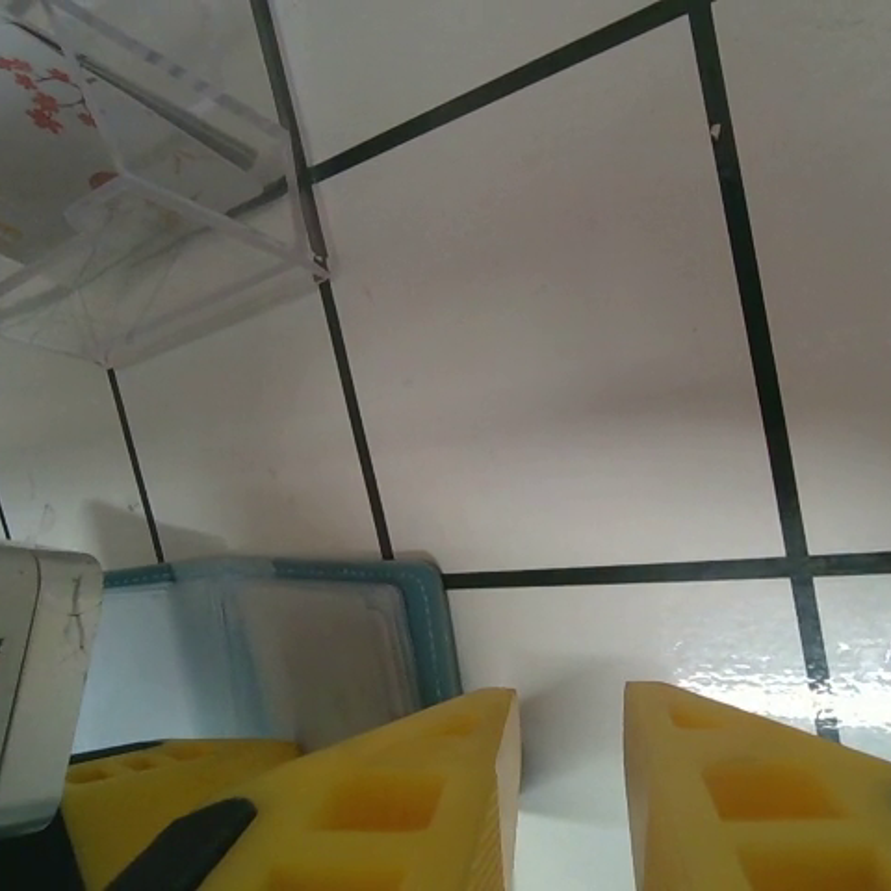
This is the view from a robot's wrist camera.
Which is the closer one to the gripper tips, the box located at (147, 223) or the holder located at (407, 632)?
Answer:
The closer one is the holder.
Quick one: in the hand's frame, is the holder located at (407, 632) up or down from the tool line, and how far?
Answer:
Go 4.8 cm down.
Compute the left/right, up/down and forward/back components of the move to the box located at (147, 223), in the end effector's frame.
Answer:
You'd move 10.5 cm left, 4.2 cm up and 12.2 cm forward.
